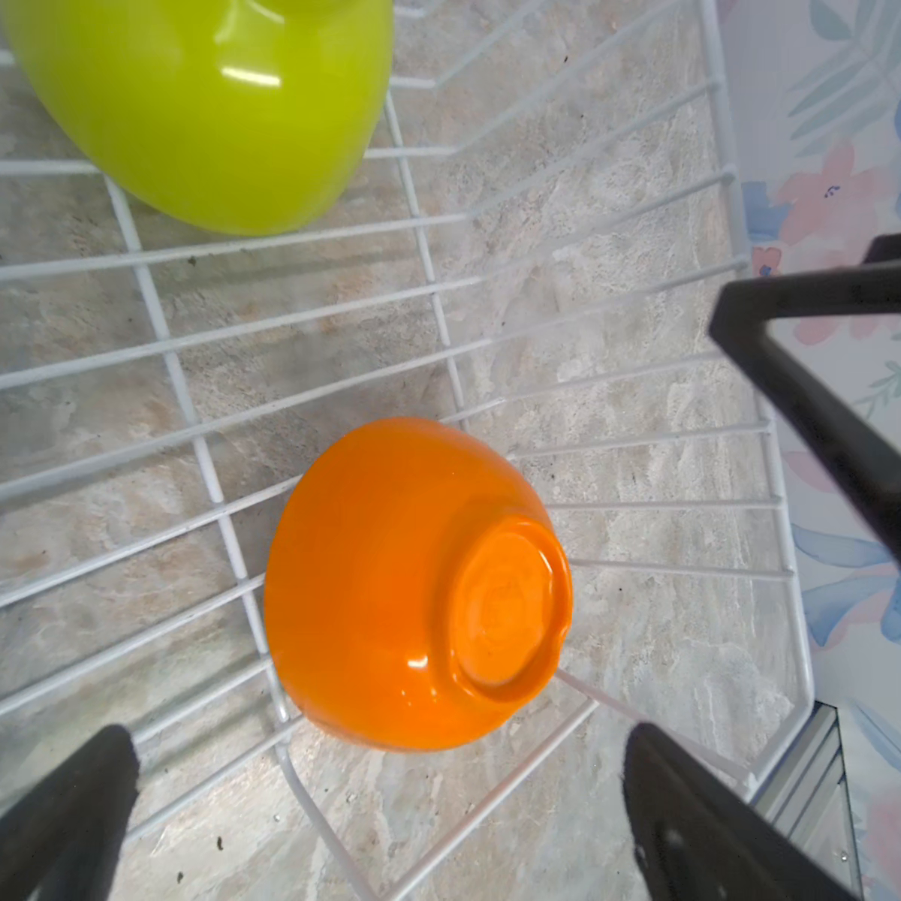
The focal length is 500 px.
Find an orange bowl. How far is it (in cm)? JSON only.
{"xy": [419, 580], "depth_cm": 14.1}
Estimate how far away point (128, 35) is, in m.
0.114
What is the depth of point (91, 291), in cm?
16.5
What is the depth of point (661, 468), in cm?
34.2
